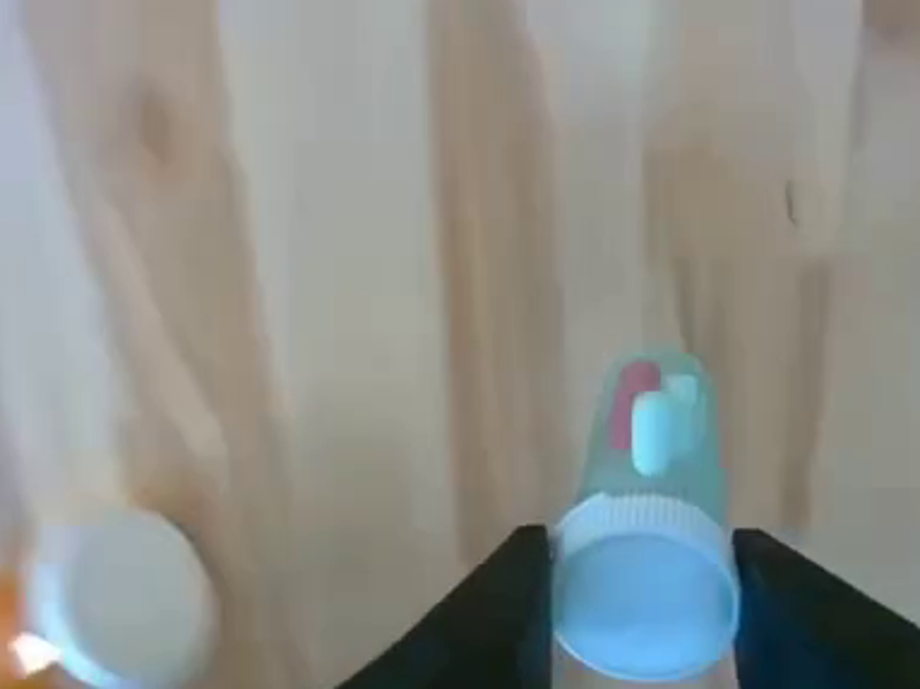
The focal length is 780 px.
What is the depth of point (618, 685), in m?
0.224
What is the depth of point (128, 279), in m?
0.184
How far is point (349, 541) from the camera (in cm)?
20.8
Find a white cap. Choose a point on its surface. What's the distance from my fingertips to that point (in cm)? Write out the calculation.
Where the fingertips would meet: at (643, 563), depth: about 11.0 cm
White cap: at (647, 586), depth: about 10.1 cm
Forward = object depth - fingertip depth = 10.1 - 11.0 = -0.9 cm
Right of the fingertips: about 0.0 cm
Down from the fingertips: about 0.2 cm
Total distance = sqrt(forward^2 + right^2 + down^2) = sqrt((-0.9)^2 + 0.0^2 + 0.2^2) = 0.9 cm
